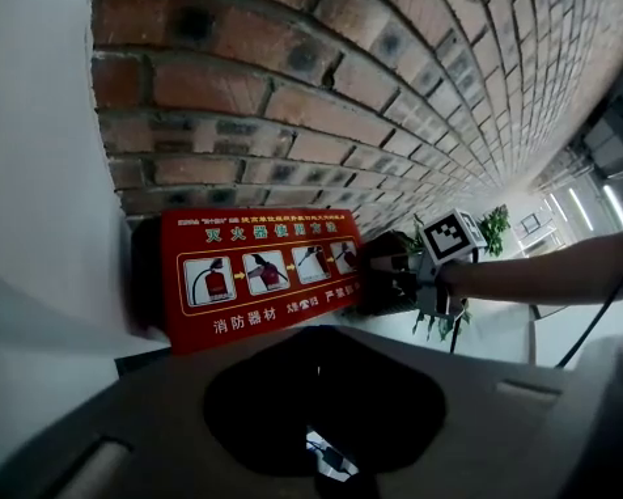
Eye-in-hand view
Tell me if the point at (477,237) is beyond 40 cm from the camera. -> nope
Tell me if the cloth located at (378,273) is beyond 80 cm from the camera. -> nope
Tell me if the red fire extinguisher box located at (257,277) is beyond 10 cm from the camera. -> yep
